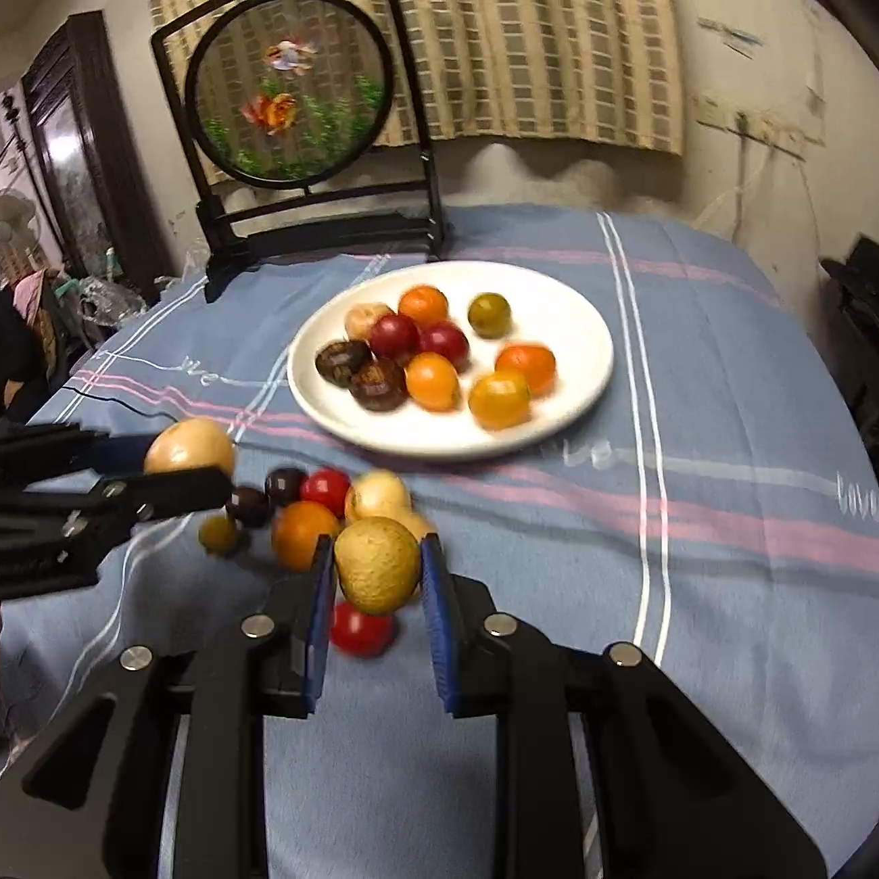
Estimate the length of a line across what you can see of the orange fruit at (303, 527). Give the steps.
Actual size ≈ 3.9 cm
Endpoints: (277, 560), (322, 505)
Size in the image = √((322 - 277)² + (560 - 505)²) = 71 px
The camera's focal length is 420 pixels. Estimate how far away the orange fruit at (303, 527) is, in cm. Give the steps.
Distance from the camera = focal length × actual size / size in the image = 420 × 3.9 / 71 = 23.1 cm
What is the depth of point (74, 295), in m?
1.473
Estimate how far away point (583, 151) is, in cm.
75.3
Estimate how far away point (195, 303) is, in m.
0.555
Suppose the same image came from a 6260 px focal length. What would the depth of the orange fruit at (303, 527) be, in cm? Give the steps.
Distance from the camera = focal length × actual size / size in the image = 6260 × 3.9 / 71 = 343.9 cm
